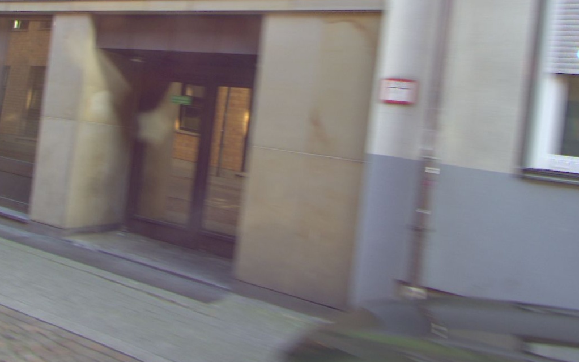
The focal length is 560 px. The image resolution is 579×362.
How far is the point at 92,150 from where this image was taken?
679 cm

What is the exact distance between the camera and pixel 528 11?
4.52 meters

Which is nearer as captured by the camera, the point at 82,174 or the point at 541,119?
the point at 541,119

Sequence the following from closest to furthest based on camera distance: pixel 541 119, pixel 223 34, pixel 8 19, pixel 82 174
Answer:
pixel 541 119 → pixel 223 34 → pixel 82 174 → pixel 8 19

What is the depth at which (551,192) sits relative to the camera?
14.7 feet

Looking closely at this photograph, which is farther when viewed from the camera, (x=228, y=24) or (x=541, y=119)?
(x=228, y=24)

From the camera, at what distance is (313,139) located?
523 cm

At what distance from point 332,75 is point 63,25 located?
3.63 m

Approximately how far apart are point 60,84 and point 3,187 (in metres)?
1.72

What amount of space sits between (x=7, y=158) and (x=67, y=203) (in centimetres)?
190

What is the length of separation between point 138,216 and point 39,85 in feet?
7.43

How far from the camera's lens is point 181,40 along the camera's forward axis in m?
5.97

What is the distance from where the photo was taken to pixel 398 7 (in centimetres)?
487

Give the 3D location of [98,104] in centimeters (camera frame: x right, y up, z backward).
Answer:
(-241, 91, -676)

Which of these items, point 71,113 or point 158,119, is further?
point 158,119

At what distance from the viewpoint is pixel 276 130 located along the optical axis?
17.7ft

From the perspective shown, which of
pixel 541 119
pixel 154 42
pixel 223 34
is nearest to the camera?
pixel 541 119

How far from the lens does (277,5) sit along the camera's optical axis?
210 inches

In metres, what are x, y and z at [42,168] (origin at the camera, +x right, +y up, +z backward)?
(-3.09, 0.14, -6.70)

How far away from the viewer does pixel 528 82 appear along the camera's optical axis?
4.52 m

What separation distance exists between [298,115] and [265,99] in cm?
40

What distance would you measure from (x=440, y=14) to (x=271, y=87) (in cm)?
164

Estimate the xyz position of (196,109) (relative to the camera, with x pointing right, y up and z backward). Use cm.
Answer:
(-121, 89, -716)
